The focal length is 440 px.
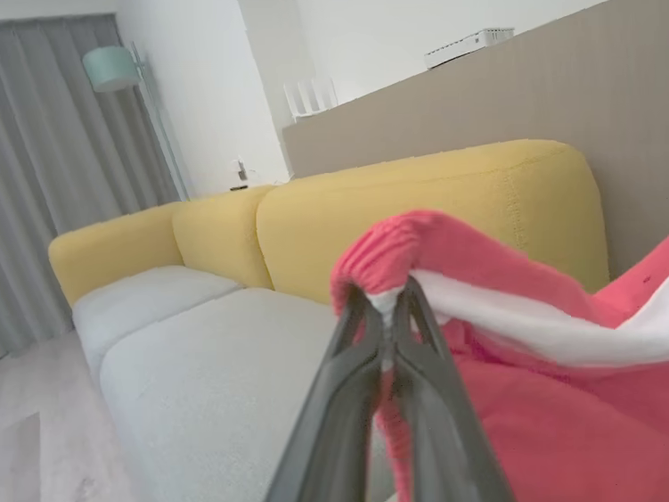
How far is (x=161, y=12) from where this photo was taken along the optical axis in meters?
2.537

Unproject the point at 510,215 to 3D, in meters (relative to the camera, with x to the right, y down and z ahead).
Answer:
(0.302, -0.061, 0.716)

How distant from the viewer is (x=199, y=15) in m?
2.129

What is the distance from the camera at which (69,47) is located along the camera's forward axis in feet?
10.463

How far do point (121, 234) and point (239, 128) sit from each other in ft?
3.177

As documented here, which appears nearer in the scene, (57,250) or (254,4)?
(254,4)

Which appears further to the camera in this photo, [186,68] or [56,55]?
[56,55]

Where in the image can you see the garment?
(644, 433)

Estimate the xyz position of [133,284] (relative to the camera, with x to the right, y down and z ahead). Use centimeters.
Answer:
(-96.5, 16.5, 222.2)

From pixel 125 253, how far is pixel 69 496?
1522 millimetres

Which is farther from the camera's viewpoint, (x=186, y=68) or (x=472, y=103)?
(x=186, y=68)

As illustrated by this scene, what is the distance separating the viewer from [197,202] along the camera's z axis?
2.333m

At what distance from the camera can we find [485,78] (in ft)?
3.260

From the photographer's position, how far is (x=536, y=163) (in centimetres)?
75.0

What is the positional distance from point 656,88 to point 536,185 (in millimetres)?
280

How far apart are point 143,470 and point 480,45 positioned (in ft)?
3.631

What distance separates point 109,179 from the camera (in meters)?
3.352

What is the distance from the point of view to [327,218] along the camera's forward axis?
1.195m
